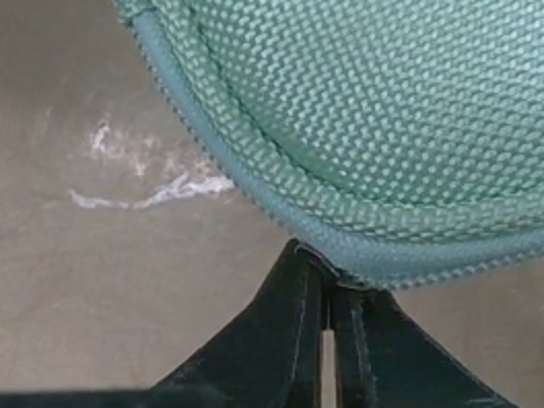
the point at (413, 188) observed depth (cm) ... 11
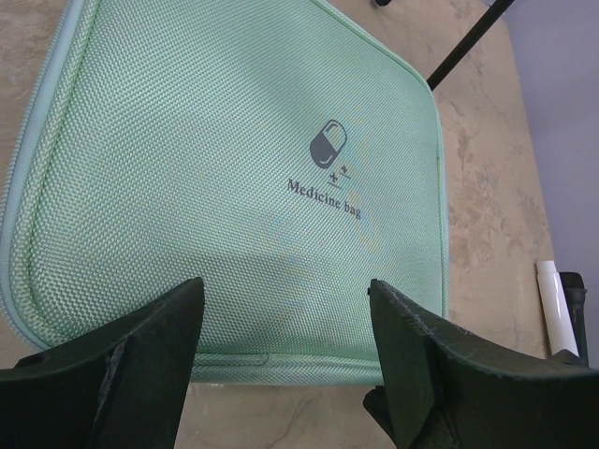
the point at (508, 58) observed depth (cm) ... 72
